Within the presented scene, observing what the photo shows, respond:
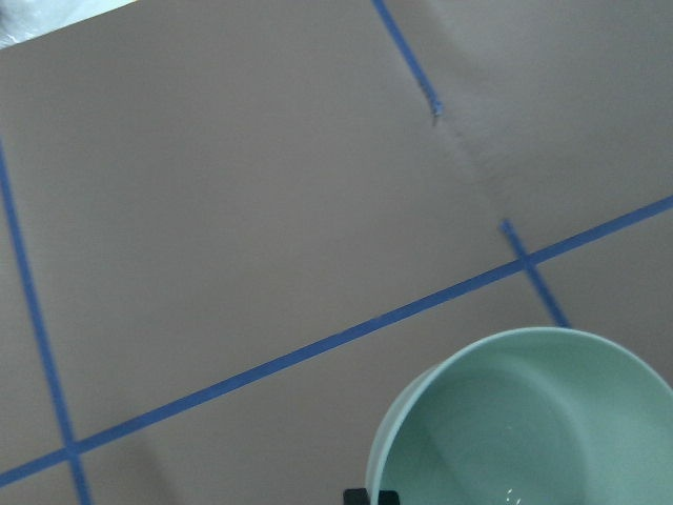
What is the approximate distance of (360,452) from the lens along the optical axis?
1.222 ft

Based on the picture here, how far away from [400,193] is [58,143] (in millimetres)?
325

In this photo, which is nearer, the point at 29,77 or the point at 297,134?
the point at 297,134

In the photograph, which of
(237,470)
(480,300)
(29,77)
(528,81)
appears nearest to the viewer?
(237,470)

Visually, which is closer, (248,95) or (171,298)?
(171,298)

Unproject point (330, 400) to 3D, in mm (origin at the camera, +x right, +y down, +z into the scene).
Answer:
(-5, 114, 384)

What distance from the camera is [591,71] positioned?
1.489 ft

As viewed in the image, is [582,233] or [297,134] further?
[297,134]

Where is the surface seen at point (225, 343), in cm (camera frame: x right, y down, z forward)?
(-9.1, 7.2, 40.1)

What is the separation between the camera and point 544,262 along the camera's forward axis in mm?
406

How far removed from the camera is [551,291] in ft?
1.31

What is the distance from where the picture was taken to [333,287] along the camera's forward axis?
410 millimetres

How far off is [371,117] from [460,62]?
101 mm

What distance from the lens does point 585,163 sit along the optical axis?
0.43 meters

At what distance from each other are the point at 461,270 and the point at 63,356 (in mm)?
338

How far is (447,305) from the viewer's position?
400 mm

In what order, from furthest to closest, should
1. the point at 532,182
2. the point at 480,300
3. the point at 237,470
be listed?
the point at 532,182, the point at 480,300, the point at 237,470

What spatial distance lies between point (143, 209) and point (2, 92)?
0.20 meters

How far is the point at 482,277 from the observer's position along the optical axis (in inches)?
15.95

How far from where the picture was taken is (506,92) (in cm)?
45.2

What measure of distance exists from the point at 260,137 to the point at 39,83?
23.4 cm

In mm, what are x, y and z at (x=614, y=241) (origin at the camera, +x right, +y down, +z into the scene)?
(232, -12, 408)

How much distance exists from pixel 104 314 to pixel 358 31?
1.157 feet
